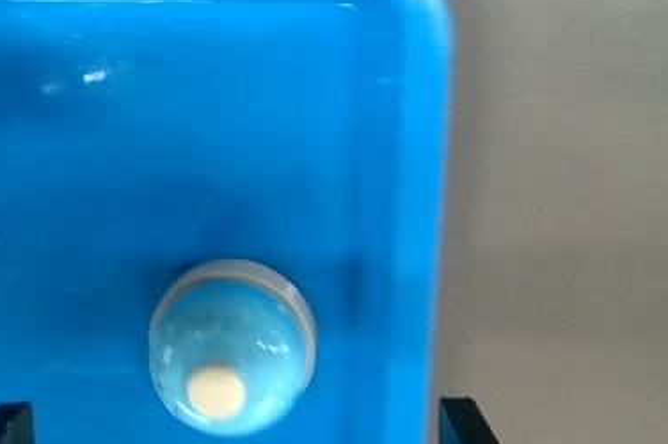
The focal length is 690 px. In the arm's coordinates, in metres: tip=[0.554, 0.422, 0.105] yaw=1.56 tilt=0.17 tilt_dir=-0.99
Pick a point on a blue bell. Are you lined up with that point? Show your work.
Blue bell: pixel (231, 348)
Spot straight below the gripper: (288, 262)
Error right in the picture ≈ -0.016 m
Error up in the picture ≈ -0.019 m
Picture right, in the arm's axes = (cos(yaw), sin(yaw)) = (cos(1.56), sin(1.56)) = (0.011, 1.000)
Picture up, in the arm's axes = (-sin(yaw), cos(yaw)) = (-1.000, 0.011)
Move = error right × picture right + error up × picture up = -0.016 × (0.011, 1.000) + (-0.019) × (-1.000, 0.011) = (0.019, -0.016) m
New position = tip + move = (0.554, 0.422) + (0.019, -0.016) = (0.573, 0.406) m
Length of the move = √(0.019² + (-0.016)²) = 0.025 m
Lined up (within 0.02 m)? 0.025 ≥ 0.02, so no
